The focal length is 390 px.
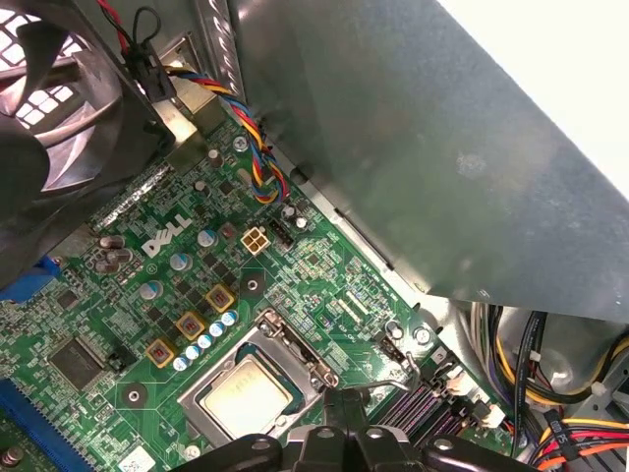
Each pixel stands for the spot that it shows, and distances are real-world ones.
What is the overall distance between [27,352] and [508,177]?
0.690 feet

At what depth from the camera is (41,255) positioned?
0.134 m

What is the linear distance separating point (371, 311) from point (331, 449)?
0.351 feet

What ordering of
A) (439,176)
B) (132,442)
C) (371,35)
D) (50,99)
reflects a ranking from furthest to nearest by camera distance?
(132,442) → (50,99) → (439,176) → (371,35)

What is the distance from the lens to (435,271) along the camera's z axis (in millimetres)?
156

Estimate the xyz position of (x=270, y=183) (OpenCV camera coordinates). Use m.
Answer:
(-0.022, -0.029, 0.196)

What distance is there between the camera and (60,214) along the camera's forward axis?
0.135 meters

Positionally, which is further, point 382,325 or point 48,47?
point 382,325

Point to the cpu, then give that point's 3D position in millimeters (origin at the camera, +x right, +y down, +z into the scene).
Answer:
[246,394], at (-32, 72, 181)

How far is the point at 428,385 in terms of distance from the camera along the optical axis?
0.187 metres

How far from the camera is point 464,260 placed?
0.125m

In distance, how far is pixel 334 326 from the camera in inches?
7.62

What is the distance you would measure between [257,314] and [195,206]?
2.42 inches

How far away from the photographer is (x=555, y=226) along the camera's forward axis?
0.250ft

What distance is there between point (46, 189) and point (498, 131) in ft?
0.428

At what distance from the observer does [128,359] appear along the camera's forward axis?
0.183m

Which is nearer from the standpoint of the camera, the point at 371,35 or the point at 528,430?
the point at 371,35

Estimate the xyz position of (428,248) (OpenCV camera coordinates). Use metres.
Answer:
(0.042, 0.003, 0.142)
